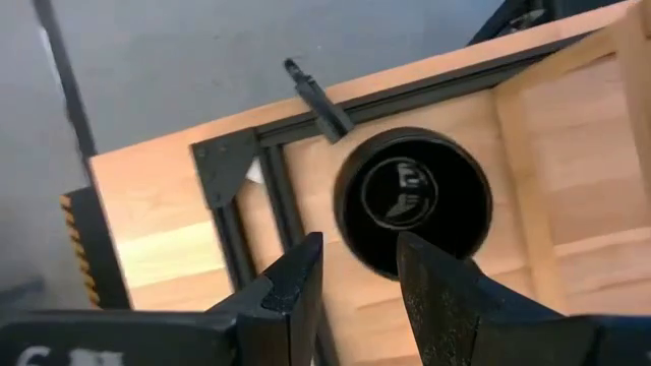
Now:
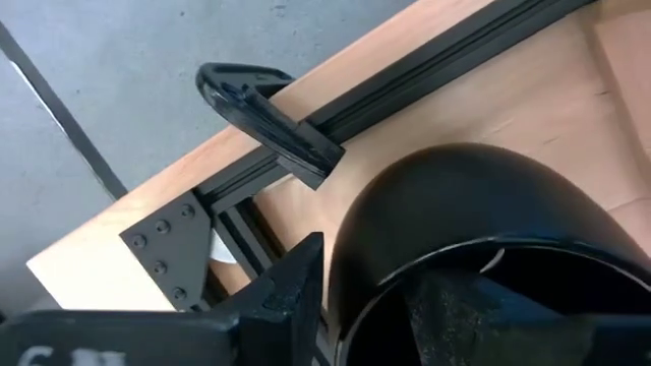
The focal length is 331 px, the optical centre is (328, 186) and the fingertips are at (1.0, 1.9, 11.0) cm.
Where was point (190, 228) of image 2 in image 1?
[241, 152]
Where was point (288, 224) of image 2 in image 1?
[301, 171]
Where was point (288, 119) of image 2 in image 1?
[328, 100]
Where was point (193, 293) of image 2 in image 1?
[225, 199]
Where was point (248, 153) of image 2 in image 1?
[298, 114]
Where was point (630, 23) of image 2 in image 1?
[511, 104]
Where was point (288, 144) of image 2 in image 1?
[325, 114]
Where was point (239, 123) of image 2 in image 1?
[304, 92]
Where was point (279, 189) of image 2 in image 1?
[301, 147]
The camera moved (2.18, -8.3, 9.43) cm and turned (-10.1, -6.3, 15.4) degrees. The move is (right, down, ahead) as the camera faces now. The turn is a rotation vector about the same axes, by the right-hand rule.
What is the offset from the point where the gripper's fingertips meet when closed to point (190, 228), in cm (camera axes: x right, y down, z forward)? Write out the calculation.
In image 1: (241, 152)
Lens distortion: small
Corrected for the turn = (241, 152) rotated by (10.1, 6.3, -15.4) degrees = (263, 114)
Parallax in y = 114 − 228 = -114 px
Pixels from centre = 114 − 186 = -72 px
Depth = (focal length × move down − pixels from centre × move ahead) ÷ parallax = (331 × (-8.3) − (-72) × 9.43) ÷ (-114) = (-2747.3 − (-678.96)) ÷ (-114) = -2068.34 ÷ (-114) = 18.1 cm
Right of the camera = (x − centre x) × depth ÷ focal length = (190 − 328) × 18.1 ÷ 331 = -7.5 cm
Down from the camera = (y − centre y) × depth ÷ focal length = (228 − 186) × 18.1 ÷ 331 = 2.3 cm
From the fingertips = (right, down, depth) − fingertips = (-7.5, 2.3, 18.1) − (1.0, 1.9, 11.0) = (-8.5, 0.4, 7.1) cm
Between the fingers? no
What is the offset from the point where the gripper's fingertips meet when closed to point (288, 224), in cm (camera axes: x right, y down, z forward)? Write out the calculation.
In image 1: (301, 171)
Lens distortion: small
Corrected for the turn = (301, 171) rotated by (10.1, 6.3, -15.4) degrees = (326, 115)
Parallax in y = 115 − 224 = -109 px
Pixels from centre = 115 − 186 = -71 px
Depth = (focal length × move down − pixels from centre × move ahead) ÷ parallax = (331 × (-8.3) − (-71) × 9.43) ÷ (-109) = (-2747.3 − (-669.53)) ÷ (-109) = -2077.77 ÷ (-109) = 19.1 cm
Right of the camera = (x − centre x) × depth ÷ focal length = (288 − 328) × 19.1 ÷ 331 = -2.3 cm
Down from the camera = (y − centre y) × depth ÷ focal length = (224 − 186) × 19.1 ÷ 331 = 2.2 cm
From the fingertips = (right, down, depth) − fingertips = (-2.3, 2.2, 19.1) − (1.0, 1.9, 11.0) = (-3.3, 0.3, 8.1) cm
Between the fingers? no
